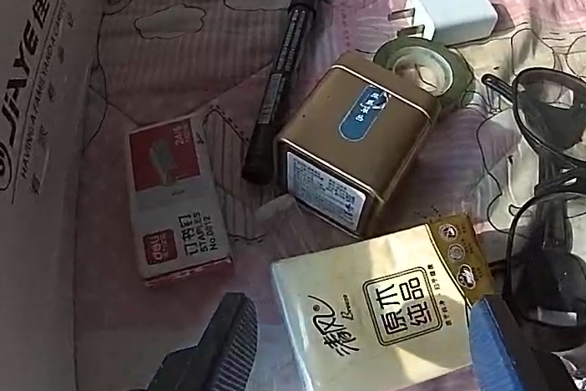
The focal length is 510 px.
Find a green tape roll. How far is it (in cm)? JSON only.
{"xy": [434, 67], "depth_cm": 26.6}
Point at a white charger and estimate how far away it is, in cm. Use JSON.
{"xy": [452, 14], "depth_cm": 26.7}
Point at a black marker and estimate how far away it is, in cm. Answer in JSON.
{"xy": [258, 169], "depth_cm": 21.9}
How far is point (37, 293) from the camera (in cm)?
15.1
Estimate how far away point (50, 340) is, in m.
0.156
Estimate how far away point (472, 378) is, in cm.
19.0
